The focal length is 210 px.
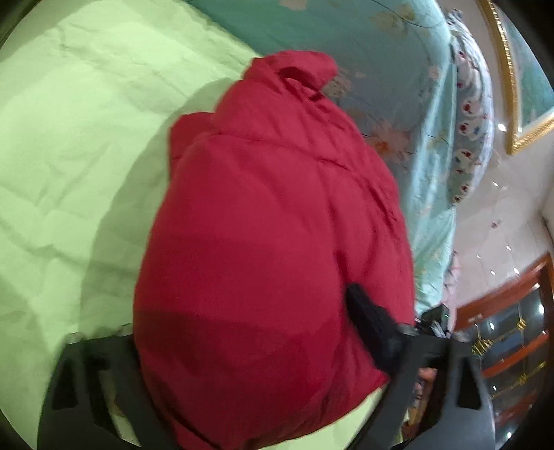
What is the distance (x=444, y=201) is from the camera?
0.53 m

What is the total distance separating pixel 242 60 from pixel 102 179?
0.22m

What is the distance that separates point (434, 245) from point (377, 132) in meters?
0.68

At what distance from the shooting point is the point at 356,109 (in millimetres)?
281

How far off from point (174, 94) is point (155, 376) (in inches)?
7.10

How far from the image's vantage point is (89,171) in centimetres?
8.3

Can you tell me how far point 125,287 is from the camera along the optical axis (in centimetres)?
8.7

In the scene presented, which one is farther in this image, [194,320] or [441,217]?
[441,217]

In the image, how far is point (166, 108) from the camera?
12.9cm

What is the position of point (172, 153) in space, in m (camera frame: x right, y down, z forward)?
(-0.063, -0.048, 0.127)

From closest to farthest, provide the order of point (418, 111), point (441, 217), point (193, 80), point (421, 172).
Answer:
point (193, 80), point (418, 111), point (421, 172), point (441, 217)

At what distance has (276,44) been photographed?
20.6cm

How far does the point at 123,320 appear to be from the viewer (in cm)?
8.0

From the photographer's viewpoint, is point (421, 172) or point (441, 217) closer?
point (421, 172)

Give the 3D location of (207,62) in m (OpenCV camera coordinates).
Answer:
(-0.062, -0.171, 0.169)

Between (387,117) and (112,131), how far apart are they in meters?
0.37

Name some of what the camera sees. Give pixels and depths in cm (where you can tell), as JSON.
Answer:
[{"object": "patterned pillow", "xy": [471, 114]}, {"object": "teal flowered quilt", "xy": [381, 69], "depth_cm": 21.3}, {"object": "wooden cabinet", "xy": [512, 329]}, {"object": "light green bed sheet", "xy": [76, 138]}, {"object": "red padded jacket", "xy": [270, 225]}]

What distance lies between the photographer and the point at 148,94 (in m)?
0.12
